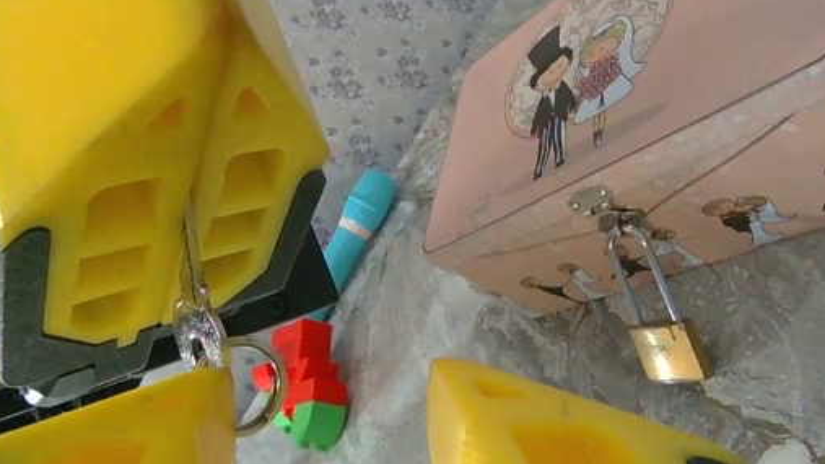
For the box at pixel x=674, y=85, what's the left/right correction for the gripper in millimetres? Tell me briefly. Answer: Should be 148 millimetres to the right.
Please report the left/right offset of the padlock at pixel x=671, y=350 from the gripper. Answer in millimetres. Tell me briefly. Answer: 152 millimetres to the right, approximately.
